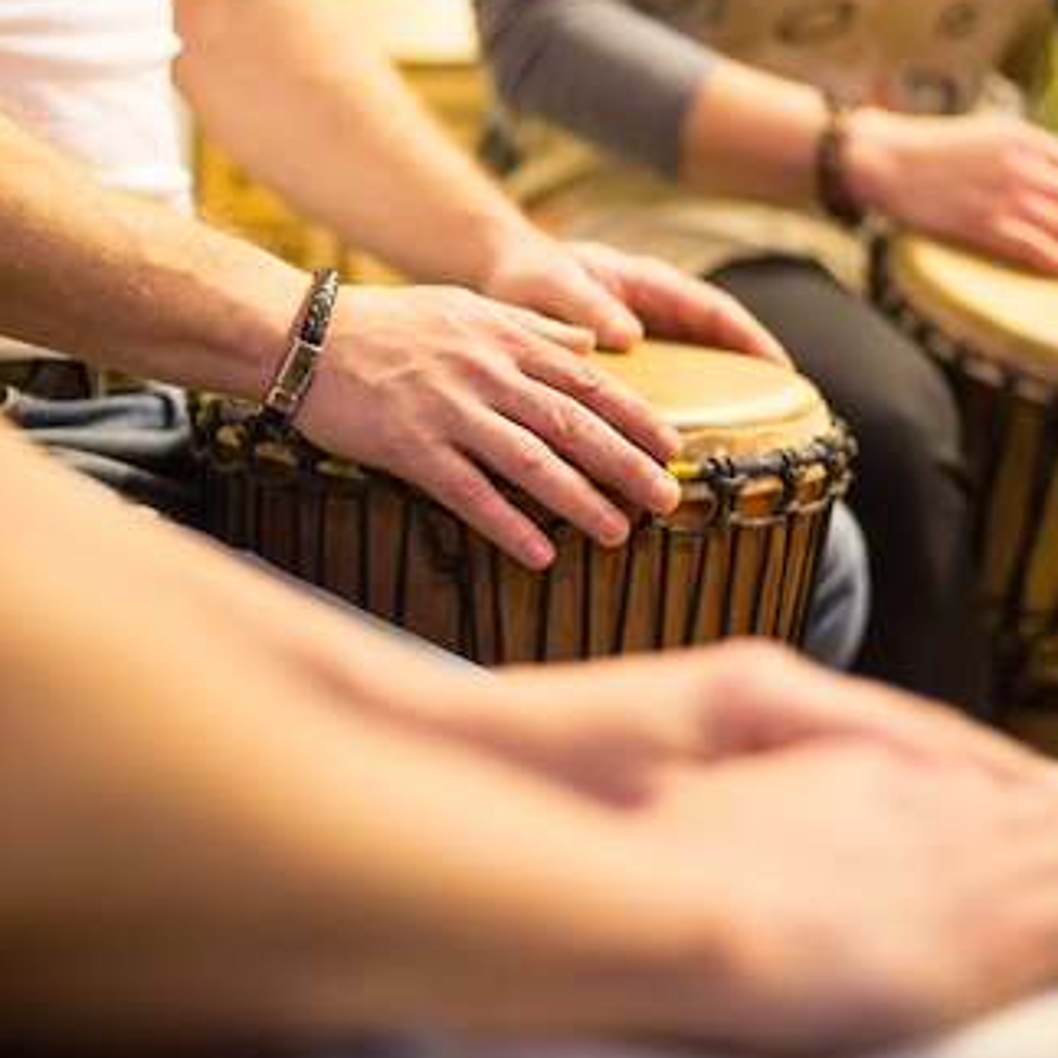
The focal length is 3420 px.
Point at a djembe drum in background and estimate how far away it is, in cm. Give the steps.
Location: (591, 584)
Edges: (224, 538), (833, 506)
Span in the image = sqrt((833 - 224)^2 + (538 - 506)^2) = 610 px
Actual span ≈ 29.2 cm
Distance = focal length * actual span / span in the image = 3420 * 29.2 / 610 = 163.7 cm
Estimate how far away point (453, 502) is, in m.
1.572
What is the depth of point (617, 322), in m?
1.740
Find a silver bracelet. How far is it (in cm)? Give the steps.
Location: (306, 345)
Edges: (280, 414), (332, 266)
Span in the image = sqrt((332 - 280)^2 + (414 - 266)^2) = 157 px
Actual span ≈ 7.2 cm
Distance = focal length * actual span / span in the image = 3420 * 7.2 / 157 = 156.8 cm
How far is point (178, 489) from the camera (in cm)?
169.3
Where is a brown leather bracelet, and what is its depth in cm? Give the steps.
Location: (833, 165)
Edges: (830, 93), (840, 221)
Span in the image = sqrt((840 - 830)^2 + (221 - 93)^2) = 128 px
Actual span ≈ 7.7 cm
Distance = focal length * actual span / span in the image = 3420 * 7.7 / 128 = 205.7 cm
